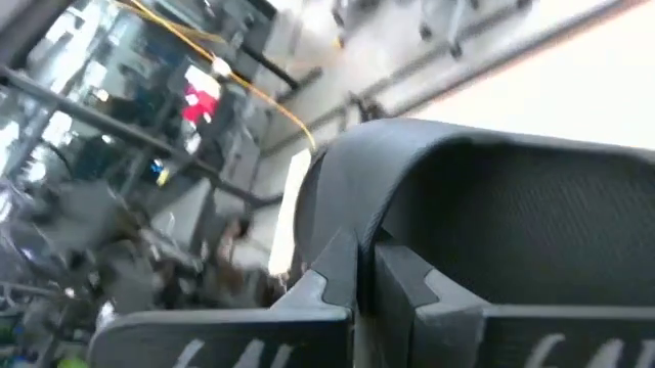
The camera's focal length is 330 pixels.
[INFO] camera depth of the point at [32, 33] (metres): 3.20
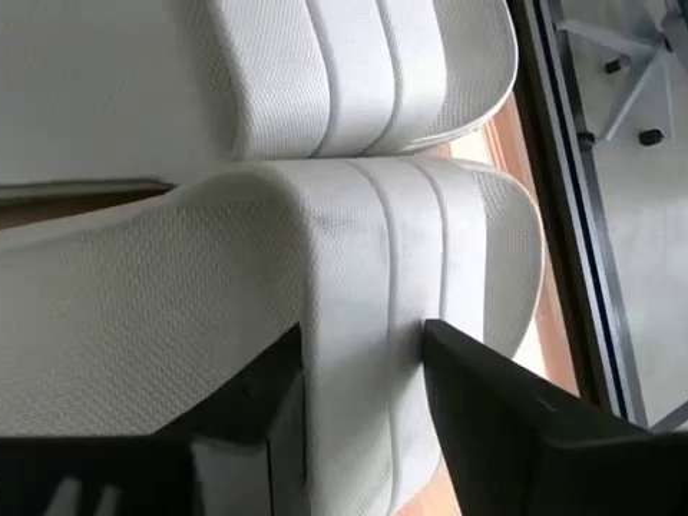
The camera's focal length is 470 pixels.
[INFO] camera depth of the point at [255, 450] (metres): 0.05
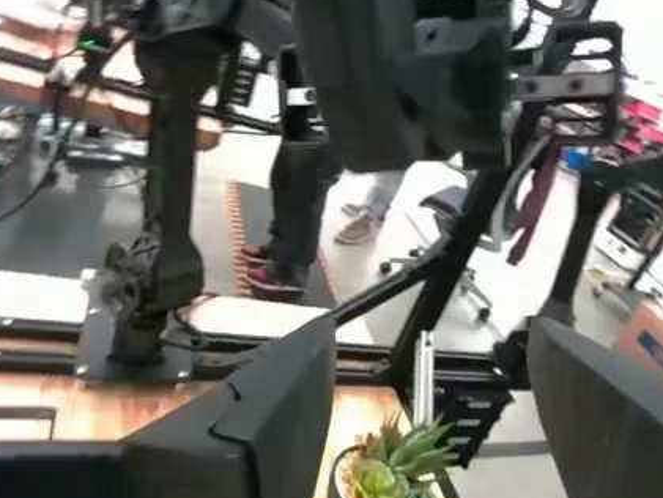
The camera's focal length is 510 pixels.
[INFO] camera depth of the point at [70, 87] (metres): 1.55
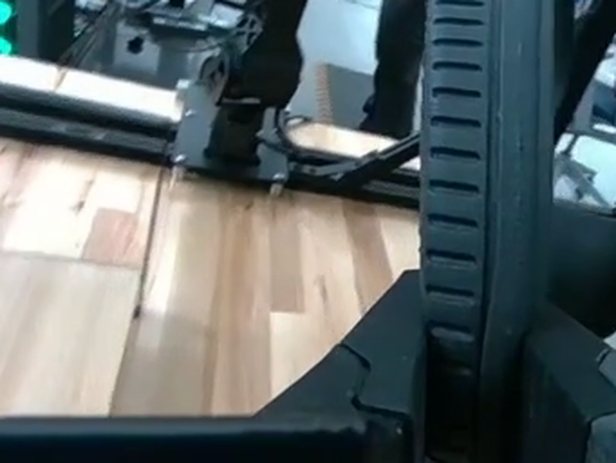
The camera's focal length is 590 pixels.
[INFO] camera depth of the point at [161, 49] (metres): 2.76
